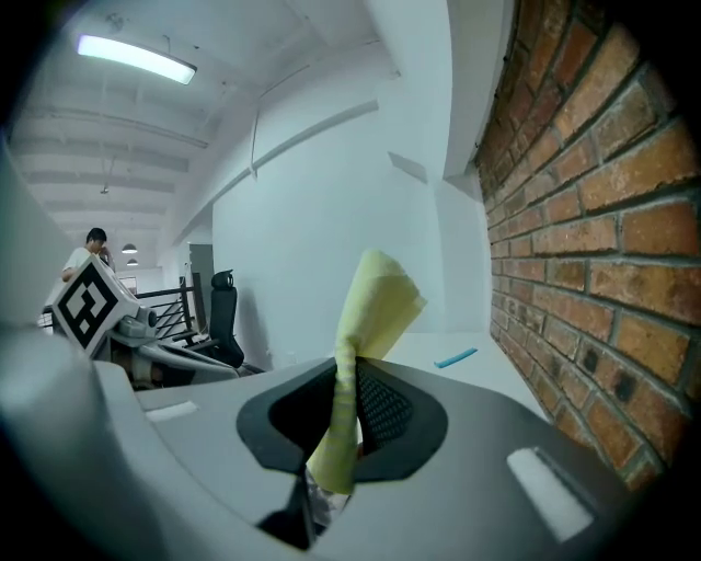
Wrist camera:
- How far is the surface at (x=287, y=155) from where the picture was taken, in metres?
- 1.129 m
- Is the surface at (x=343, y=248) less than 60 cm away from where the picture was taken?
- No
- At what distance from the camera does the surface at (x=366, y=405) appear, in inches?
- 3.2 in
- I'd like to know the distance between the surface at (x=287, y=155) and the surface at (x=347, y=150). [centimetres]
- 57.4 cm
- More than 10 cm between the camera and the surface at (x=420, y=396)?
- No
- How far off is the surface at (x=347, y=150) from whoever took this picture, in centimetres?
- 91.5 cm
